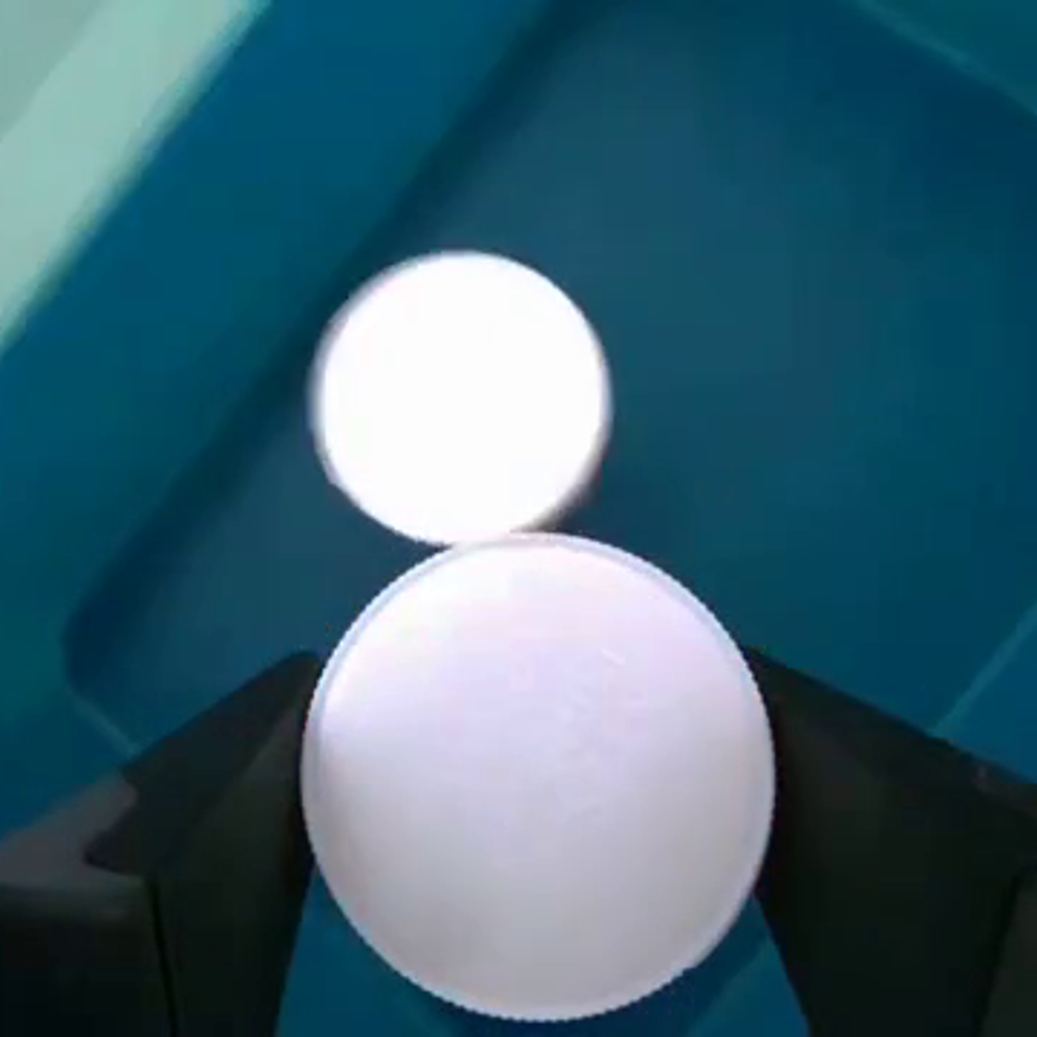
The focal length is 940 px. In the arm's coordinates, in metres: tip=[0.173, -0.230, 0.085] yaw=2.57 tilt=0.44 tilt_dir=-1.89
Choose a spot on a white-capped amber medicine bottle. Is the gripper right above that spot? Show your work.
White-capped amber medicine bottle: at (540, 776)
Where the gripper would land: (512, 690)
Offset right in the picture: about 0.003 m
Offset up in the picture: about -0.006 m
Picture right, in the arm's axes = (cos(yaw), sin(yaw)) = (cos(2.57), sin(2.57)) = (-0.841, 0.541)
Picture up, in the arm's axes = (-sin(yaw), cos(yaw)) = (-0.541, -0.841)
Move = offset right * picture right + offset up * picture up = 0.003 * (-0.841, 0.541) + (-0.006) * (-0.541, -0.841) = (0.001, 0.007) m
Target = tip + move = (0.173, -0.230) + (0.001, 0.007) = (0.174, -0.223) m
Distance to move = sqrt(0.001^2 + 0.007^2) = 0.007 m
Lined up (within 0.02 m)? 0.007 < 0.02, so yes
